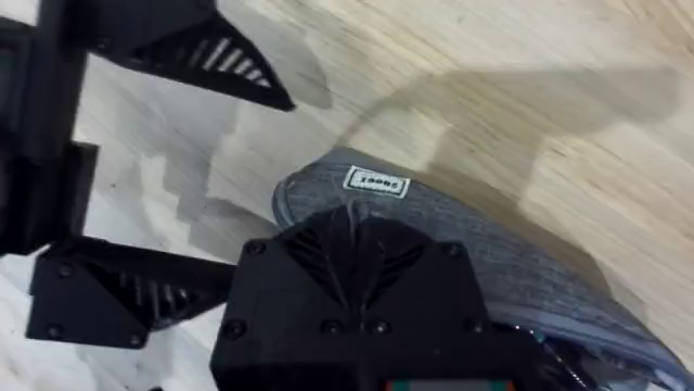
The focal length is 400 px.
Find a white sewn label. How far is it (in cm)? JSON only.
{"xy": [375, 181], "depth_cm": 21.4}
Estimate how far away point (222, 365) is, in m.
0.119
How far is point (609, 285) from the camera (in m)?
0.248
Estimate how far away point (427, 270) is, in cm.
14.9
